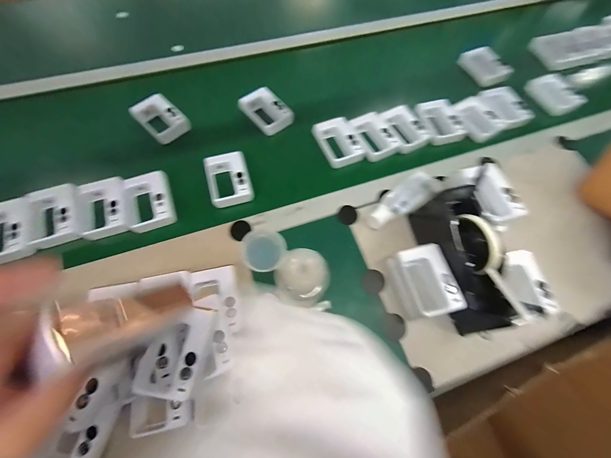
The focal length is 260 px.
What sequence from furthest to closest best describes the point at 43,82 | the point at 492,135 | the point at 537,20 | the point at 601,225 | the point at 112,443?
the point at 537,20
the point at 43,82
the point at 492,135
the point at 601,225
the point at 112,443

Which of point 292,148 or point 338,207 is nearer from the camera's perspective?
point 338,207

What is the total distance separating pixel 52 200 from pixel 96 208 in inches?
2.62

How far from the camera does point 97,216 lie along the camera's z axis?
443 millimetres

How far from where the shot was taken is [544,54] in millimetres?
656

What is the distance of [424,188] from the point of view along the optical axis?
1.525 feet

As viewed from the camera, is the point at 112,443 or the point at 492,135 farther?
the point at 492,135

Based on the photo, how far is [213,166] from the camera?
464 mm

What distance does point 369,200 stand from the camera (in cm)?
46.2

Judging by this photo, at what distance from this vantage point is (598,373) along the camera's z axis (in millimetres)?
624

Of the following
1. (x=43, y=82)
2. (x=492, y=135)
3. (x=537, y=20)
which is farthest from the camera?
(x=537, y=20)

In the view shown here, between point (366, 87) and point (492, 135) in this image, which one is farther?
point (366, 87)

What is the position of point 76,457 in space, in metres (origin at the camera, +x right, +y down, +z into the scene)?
(-0.260, 0.261, 0.293)

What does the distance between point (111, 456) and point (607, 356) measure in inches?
39.77

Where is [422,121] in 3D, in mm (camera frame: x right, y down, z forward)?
(237, -219, 521)

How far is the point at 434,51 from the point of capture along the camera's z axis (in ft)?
2.060

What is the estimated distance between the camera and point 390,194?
1.495 ft

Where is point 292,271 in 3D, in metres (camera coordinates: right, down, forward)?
(-0.014, 0.045, 0.271)

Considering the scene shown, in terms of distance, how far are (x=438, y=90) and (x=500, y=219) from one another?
16.31 inches

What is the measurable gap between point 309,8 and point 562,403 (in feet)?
5.554

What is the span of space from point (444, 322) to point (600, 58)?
859 mm

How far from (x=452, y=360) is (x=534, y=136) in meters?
0.545

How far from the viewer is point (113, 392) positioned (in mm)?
295
